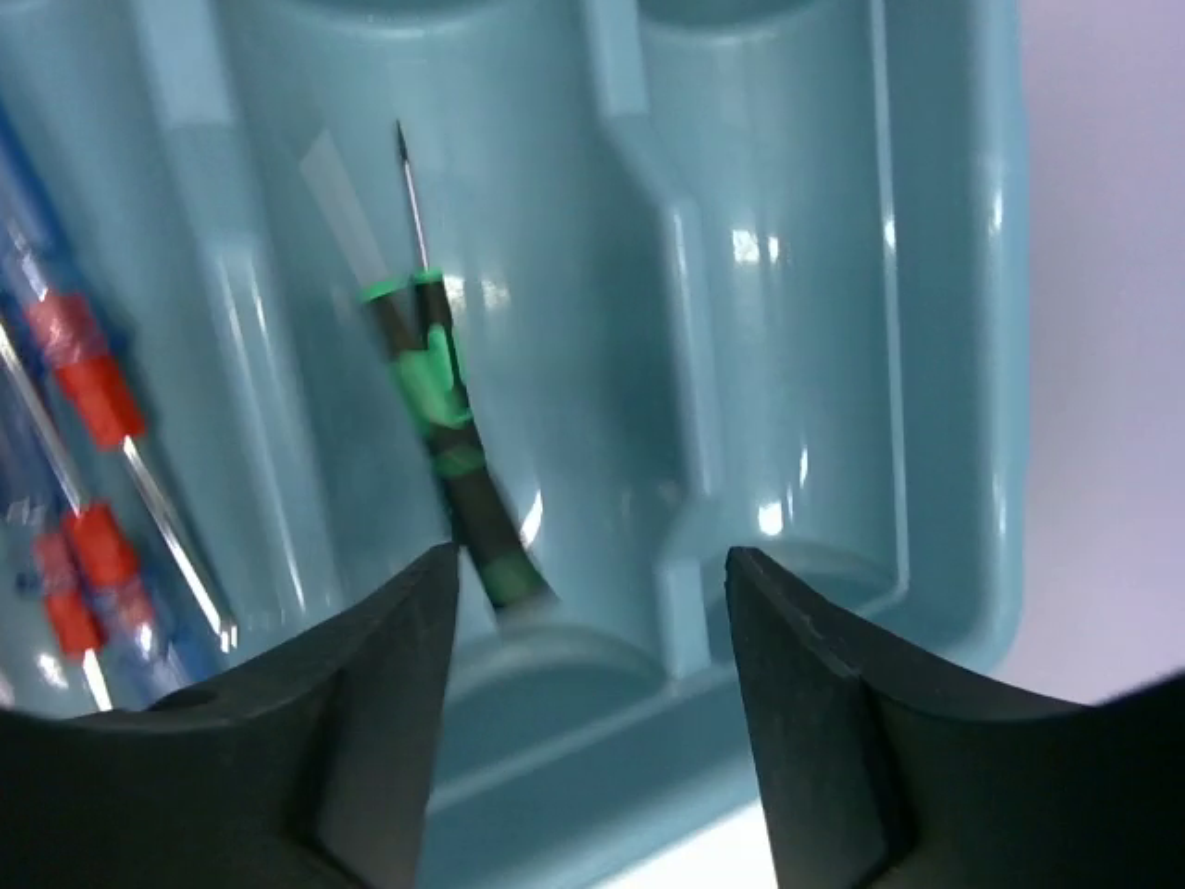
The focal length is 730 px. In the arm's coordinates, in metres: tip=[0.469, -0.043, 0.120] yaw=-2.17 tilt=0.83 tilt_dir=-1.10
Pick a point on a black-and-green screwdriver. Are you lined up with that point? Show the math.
Black-and-green screwdriver: pixel (445, 426)
Where the gripper would land if it went straight down: (451, 487)
Offset right in the image ~ 0.000 m
Offset up in the image ~ 0.019 m
Image right, in the arm's axes = (cos(yaw), sin(yaw)) = (cos(-2.17), sin(-2.17)) = (-0.564, -0.826)
Image up, in the arm's axes = (-sin(yaw), cos(yaw)) = (0.826, -0.564)
Move = offset right * image right + offset up * image up = 0.000 * (-0.564, -0.826) + 0.019 * (0.826, -0.564) = (0.016, -0.011) m
New position = tip + move = (0.469, -0.043) + (0.016, -0.011) = (0.485, -0.054) m
Distance to move = sqrt(0.016**2 + (-0.011)**2) = 0.019 m
Lined up (within 0.02 m)? 0.019 < 0.02, so yes
